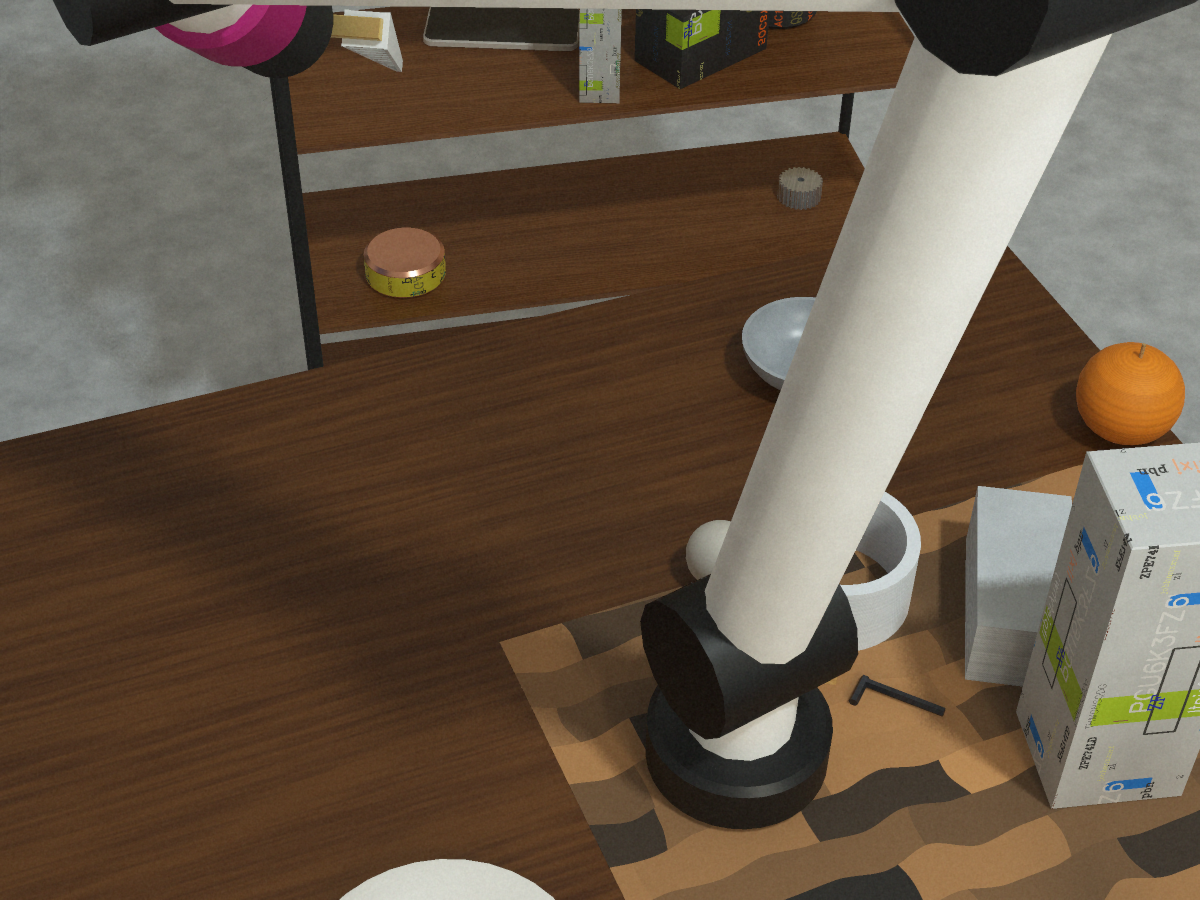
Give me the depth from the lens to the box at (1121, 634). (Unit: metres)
About 0.857 m.

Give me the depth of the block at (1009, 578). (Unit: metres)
About 1.008 m.

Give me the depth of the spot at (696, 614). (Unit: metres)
About 0.870 m.

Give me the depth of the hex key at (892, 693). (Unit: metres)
About 1.002 m.

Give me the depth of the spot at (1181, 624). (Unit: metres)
About 0.858 m.

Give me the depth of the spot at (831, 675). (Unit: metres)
About 0.903 m.

